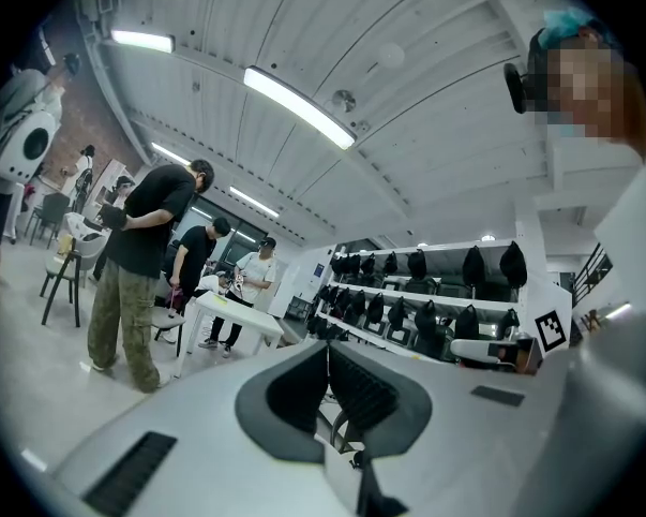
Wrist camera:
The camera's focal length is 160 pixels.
Prompt: Tell me the distance between the camera and the spot at pixel (417,250).
Response: 1.29 metres

Prompt: Can you tell me whether the spot at pixel (237,168) or the spot at pixel (424,183) is closer to the camera?
Response: the spot at pixel (424,183)

Prompt: How far is the spot at pixel (195,145) from me, looking through this camera?
Response: 2.39 metres

Prompt: Quick check: how far is the spot at pixel (431,346) from the spot at pixel (417,250)?
Response: 0.79 metres

Prompt: Compute the depth of the spot at pixel (397,348) in camera coordinates.
Response: 1.04 metres

Prompt: Tell me how far it is between the spot at pixel (427,342) and the spot at pixel (397,348).
Response: 0.24 metres

Prompt: Determine whether the spot at pixel (427,342) is positioned at a distance of less than 2 metres from the camera. Answer yes or no.
Response: yes

